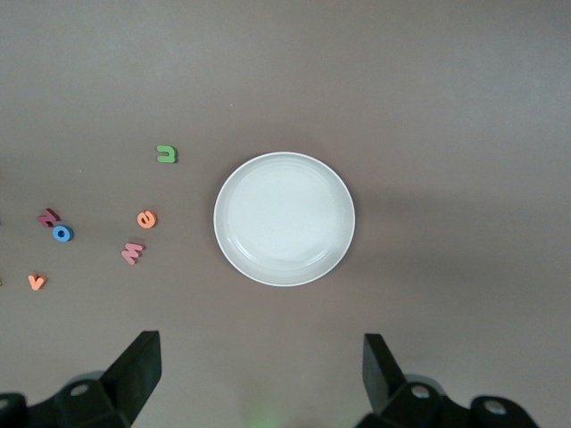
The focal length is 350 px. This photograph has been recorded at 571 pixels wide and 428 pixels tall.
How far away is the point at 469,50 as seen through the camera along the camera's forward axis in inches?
17.40

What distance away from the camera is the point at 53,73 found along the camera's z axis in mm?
455

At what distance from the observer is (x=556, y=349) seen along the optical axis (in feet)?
1.86

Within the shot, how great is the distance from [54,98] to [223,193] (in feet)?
0.86

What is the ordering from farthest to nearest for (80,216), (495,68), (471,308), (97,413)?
(471,308) → (80,216) → (495,68) → (97,413)

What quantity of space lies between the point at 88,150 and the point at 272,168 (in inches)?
10.28

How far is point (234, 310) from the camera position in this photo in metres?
0.56

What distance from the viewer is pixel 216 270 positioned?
0.54 metres

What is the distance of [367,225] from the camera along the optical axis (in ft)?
1.68

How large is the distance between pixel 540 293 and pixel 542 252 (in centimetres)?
7.1

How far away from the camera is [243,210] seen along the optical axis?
0.50 meters

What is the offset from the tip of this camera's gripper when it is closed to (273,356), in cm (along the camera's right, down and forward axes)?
(-1.4, 17.8, 41.8)

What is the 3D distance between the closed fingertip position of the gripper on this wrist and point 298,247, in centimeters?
35.4

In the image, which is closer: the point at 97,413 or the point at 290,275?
the point at 97,413

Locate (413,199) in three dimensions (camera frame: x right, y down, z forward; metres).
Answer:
(0.182, -0.023, 0.499)

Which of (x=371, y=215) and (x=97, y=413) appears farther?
(x=371, y=215)

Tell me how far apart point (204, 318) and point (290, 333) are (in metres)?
0.14

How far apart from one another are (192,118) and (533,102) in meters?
0.46

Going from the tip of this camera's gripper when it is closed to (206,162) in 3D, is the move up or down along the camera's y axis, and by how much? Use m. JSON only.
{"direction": "up", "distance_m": 0.134}

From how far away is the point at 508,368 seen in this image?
22.87 inches

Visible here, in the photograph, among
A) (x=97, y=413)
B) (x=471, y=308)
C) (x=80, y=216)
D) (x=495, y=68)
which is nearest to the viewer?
(x=97, y=413)

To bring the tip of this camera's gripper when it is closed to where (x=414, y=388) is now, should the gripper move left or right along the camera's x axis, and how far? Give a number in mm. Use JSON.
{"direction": "right", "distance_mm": 50}

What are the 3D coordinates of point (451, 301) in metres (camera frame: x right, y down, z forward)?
(0.259, 0.138, 0.546)

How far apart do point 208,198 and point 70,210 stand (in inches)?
8.20

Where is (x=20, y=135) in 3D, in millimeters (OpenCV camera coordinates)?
(-375, -113, 478)

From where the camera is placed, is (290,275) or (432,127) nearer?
(432,127)

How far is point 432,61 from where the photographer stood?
1.465ft
